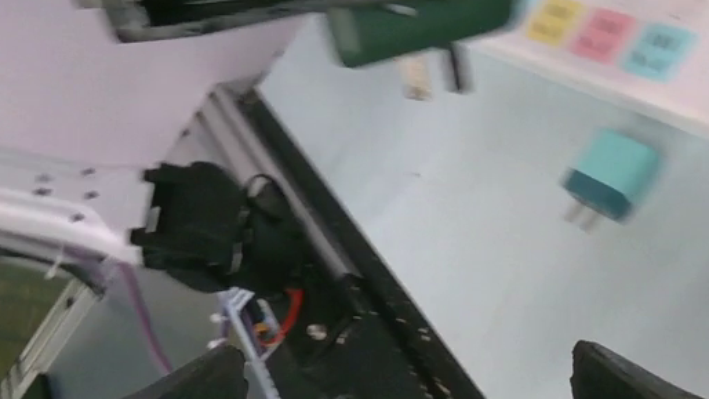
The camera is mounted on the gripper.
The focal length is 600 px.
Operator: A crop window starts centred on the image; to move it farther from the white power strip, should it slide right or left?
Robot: left
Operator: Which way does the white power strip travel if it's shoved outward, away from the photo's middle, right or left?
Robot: right
